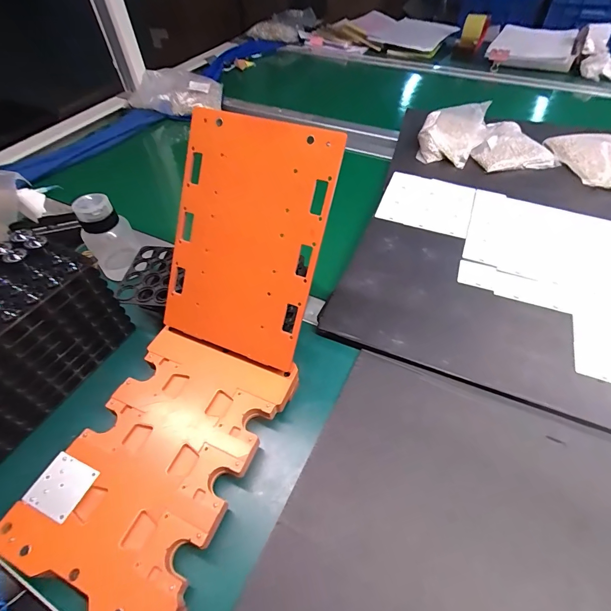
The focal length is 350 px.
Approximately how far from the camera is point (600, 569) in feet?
0.940

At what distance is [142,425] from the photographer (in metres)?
0.347

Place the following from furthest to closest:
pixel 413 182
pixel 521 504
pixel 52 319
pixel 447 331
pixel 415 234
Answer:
pixel 413 182, pixel 415 234, pixel 447 331, pixel 52 319, pixel 521 504

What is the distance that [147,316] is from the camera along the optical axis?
470 mm

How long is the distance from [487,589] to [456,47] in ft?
4.283

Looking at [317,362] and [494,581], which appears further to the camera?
[317,362]

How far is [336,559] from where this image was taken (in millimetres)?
297

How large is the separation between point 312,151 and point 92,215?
30.0 centimetres

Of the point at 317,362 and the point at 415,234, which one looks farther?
the point at 415,234

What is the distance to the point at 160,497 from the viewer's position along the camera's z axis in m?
0.306

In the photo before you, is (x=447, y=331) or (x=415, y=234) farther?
(x=415, y=234)

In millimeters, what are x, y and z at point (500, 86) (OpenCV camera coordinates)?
(578, -649, 1033)

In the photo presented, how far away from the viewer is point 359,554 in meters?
0.298

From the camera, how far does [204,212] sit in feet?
1.190

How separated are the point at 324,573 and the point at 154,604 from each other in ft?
0.436

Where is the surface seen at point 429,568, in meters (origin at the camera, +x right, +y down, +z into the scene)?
(0.102, 0.217, 0.288)

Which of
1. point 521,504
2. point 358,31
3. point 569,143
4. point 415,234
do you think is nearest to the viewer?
point 521,504

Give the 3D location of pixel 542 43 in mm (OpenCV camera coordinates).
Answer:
(741, -820, 1093)

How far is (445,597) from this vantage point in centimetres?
27.6

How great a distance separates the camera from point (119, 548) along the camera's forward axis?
0.281 metres

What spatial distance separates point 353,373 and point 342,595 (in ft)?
0.664

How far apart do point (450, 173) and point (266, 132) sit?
47.3 cm

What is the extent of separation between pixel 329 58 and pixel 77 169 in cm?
90.2
